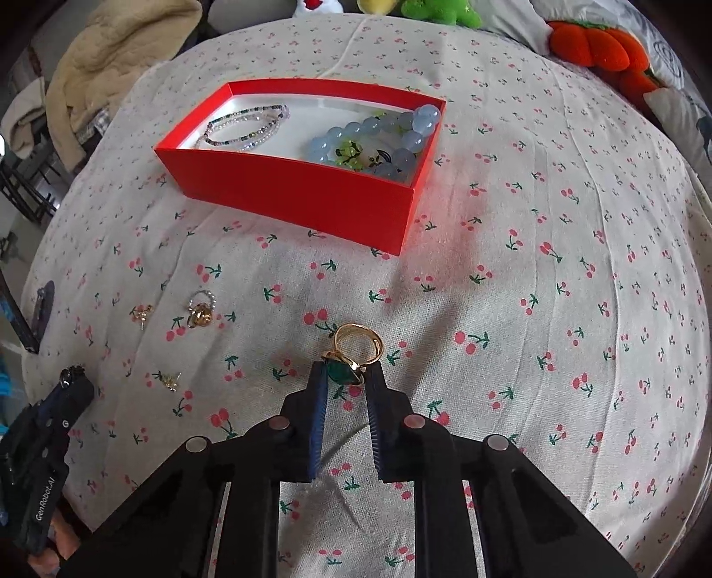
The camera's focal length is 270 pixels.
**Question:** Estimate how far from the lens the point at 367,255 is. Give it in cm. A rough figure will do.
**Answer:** About 16 cm.

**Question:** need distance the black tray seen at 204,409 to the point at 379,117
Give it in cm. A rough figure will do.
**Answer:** I can't answer that: there isn't a black tray in the photo.

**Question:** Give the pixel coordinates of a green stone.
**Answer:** 353,353

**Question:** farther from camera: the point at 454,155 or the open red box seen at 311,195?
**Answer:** The point at 454,155.

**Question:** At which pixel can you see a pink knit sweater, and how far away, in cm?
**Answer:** I don't see a pink knit sweater.

